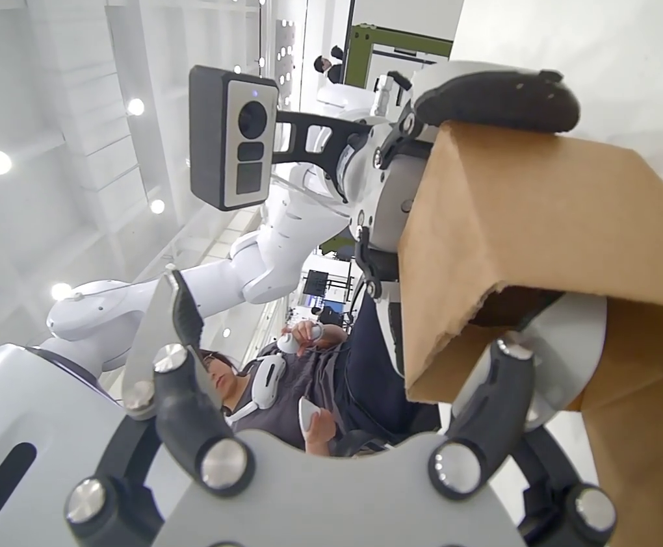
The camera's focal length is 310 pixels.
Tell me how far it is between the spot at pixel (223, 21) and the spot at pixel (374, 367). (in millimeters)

It comes to 7190mm.

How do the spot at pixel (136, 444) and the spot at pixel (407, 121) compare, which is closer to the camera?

That would be the spot at pixel (136, 444).

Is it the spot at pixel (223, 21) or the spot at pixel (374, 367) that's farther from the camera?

The spot at pixel (223, 21) sits farther back.

